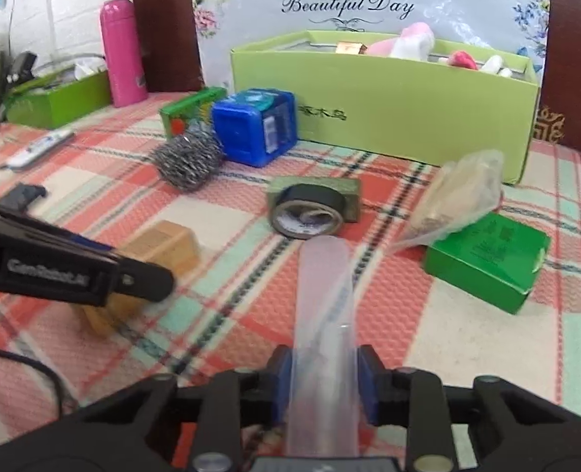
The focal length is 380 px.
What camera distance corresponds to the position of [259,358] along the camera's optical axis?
0.165 m

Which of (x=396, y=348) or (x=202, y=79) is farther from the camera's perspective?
(x=202, y=79)

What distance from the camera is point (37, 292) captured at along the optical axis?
11.4cm

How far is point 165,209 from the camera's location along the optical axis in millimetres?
283

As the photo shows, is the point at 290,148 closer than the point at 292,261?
No

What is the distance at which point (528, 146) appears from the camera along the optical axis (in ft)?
0.799

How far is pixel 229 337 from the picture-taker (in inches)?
7.01

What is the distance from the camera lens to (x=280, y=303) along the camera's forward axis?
7.60 inches

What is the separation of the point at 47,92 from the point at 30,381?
1.750 ft

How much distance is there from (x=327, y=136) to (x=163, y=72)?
1.377ft

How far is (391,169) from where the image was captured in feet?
0.984

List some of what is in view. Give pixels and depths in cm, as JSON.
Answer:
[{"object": "flat green box", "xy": [483, 259], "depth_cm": 18.4}, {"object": "long translucent plastic case", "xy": [323, 289], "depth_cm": 16.9}]

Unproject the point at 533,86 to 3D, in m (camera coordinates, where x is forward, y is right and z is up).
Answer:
(0.215, 0.170, 0.112)

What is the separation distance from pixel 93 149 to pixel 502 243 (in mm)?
436

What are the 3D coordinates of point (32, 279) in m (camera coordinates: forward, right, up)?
(0.111, -0.093, -0.013)

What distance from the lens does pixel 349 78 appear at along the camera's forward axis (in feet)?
0.955

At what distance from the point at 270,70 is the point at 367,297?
23.4cm

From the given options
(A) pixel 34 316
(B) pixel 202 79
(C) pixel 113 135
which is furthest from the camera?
(B) pixel 202 79
